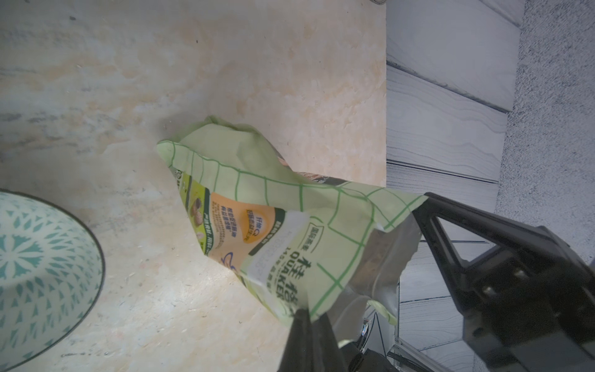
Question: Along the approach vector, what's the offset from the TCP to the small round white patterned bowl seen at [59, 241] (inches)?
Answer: Moving straight along its axis, the tool tip reaches the level of the small round white patterned bowl seen at [59, 241] after 3.0 in.

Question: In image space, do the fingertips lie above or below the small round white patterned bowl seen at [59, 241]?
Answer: The fingertips appear below the small round white patterned bowl seen at [59, 241] in the picture.

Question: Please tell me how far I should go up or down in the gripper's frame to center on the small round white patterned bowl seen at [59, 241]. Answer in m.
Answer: The up/down move of the end effector in its own frame that lines it up with the small round white patterned bowl seen at [59, 241] is 0.020 m down.

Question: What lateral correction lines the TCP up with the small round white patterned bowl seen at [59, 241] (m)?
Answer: For the fingers to line up with the small round white patterned bowl seen at [59, 241], the hand should shift 0.203 m left.

